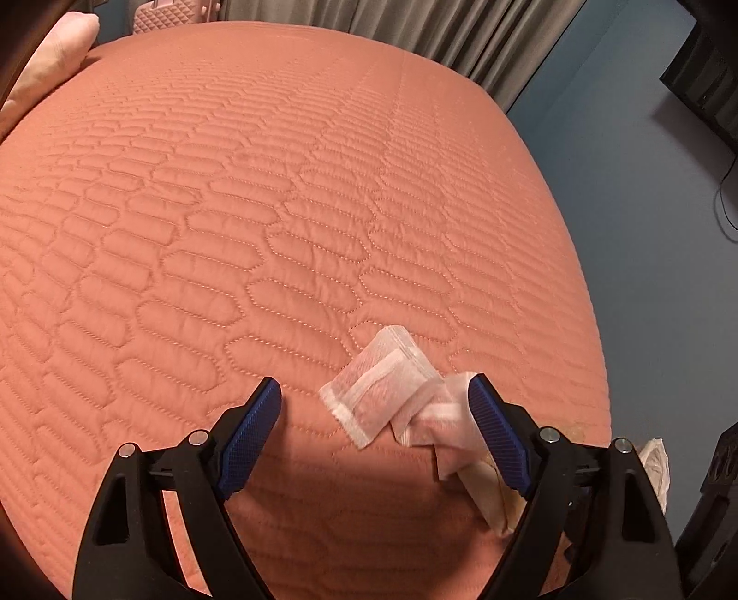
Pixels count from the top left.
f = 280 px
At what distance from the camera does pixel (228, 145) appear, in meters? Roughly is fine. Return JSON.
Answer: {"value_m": 0.20}
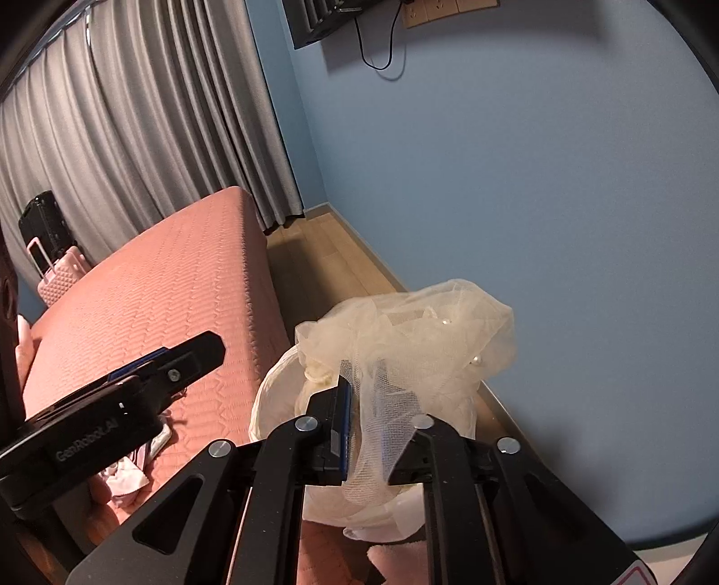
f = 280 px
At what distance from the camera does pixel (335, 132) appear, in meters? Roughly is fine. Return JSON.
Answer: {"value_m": 1.04}
